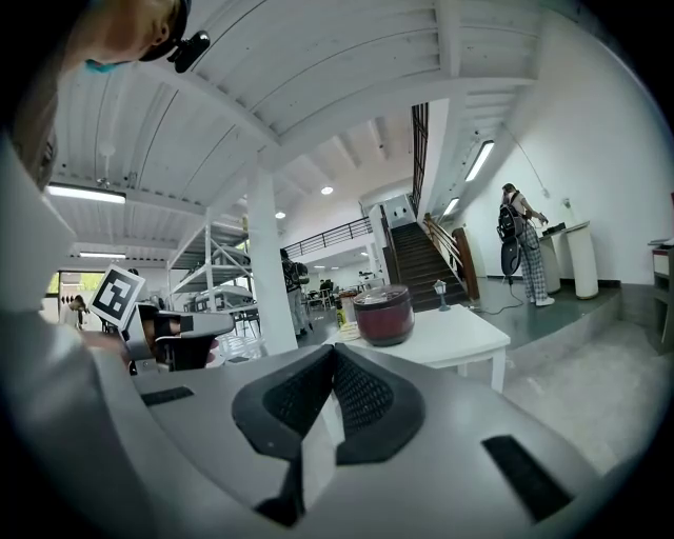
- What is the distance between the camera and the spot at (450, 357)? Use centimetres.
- about 40.9 cm
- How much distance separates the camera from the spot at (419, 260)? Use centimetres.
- about 394.9 cm
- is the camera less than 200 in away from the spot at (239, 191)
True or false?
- true
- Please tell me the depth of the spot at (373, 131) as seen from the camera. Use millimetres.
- about 4987 mm
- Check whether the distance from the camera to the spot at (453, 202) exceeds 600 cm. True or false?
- false
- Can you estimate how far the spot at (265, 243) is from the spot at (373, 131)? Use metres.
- about 6.431 m
